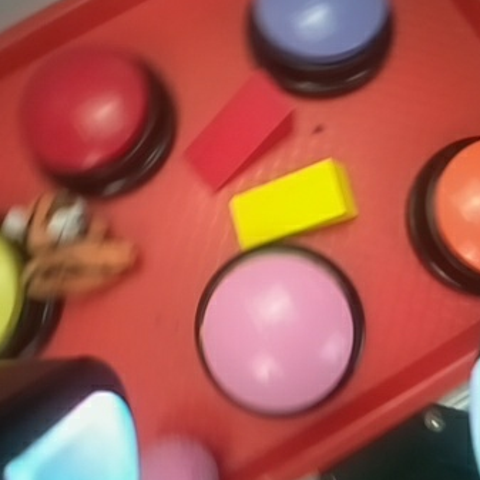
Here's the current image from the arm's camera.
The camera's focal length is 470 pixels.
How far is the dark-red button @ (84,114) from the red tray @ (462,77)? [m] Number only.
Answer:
0.215
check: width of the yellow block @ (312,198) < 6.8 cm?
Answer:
Yes
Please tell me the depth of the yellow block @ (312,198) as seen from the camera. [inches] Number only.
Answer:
9.7
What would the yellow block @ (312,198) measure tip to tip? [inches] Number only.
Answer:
2.6
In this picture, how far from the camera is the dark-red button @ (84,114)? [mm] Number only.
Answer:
241
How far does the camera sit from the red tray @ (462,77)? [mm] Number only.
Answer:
280
